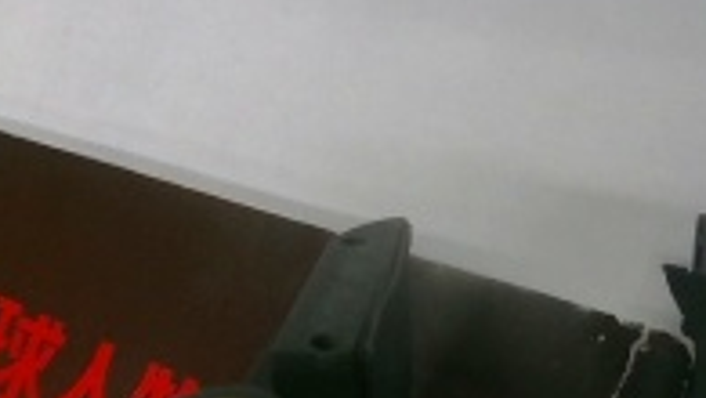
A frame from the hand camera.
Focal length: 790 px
<question>What's the distance between point (135, 363) and point (63, 280), in centimetres? A rough figure will do.</question>
<answer>3 centimeters</answer>
<question>What's the distance between point (146, 291) and point (128, 110), in centimetres? A rough figure will do.</question>
<answer>4 centimeters</answer>
<question>What's the distance between point (77, 200) and point (534, 323), in centimetres? A rough figure will do.</question>
<answer>9 centimeters</answer>
<question>Is point (135, 363) at a shallower depth than point (77, 200)? Reply YES or NO.</question>
<answer>YES</answer>
<question>How far into the scene is point (70, 226), counting from the camera, in centimetres? A rough figure will do.</question>
<answer>16 centimeters</answer>
<question>farther from camera: point (63, 280) than point (534, 323)? Reply YES or NO.</question>
<answer>YES</answer>
